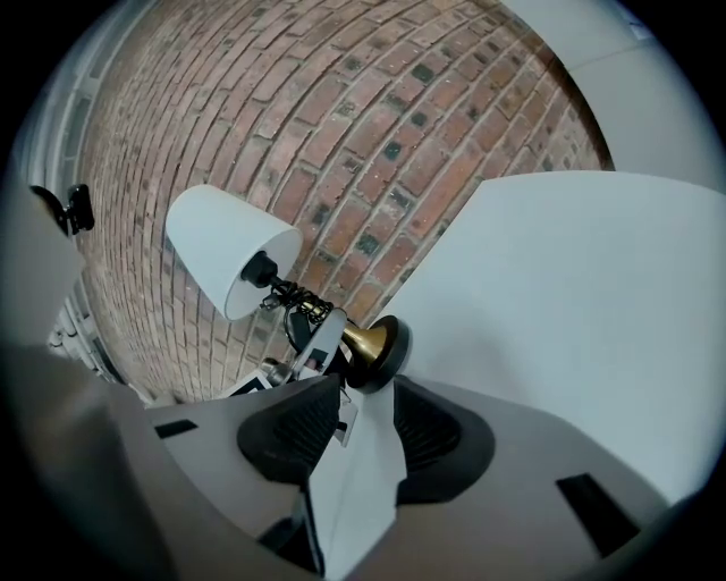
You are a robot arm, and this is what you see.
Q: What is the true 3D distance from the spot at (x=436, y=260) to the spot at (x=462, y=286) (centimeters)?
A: about 10.1 cm
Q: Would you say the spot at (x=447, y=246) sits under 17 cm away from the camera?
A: no
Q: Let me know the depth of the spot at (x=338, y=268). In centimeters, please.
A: about 35.3 cm
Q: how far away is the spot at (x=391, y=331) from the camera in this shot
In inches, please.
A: about 10.0 in
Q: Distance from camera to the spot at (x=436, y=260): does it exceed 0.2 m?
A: yes
